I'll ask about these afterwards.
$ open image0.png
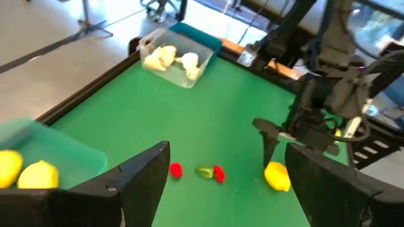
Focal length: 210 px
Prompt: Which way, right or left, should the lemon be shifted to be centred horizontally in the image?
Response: right

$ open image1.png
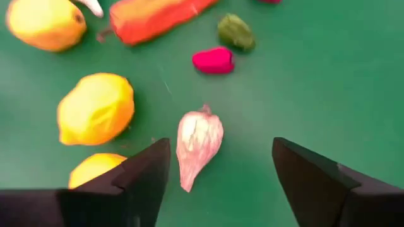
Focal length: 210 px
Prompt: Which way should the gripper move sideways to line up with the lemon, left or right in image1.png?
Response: left

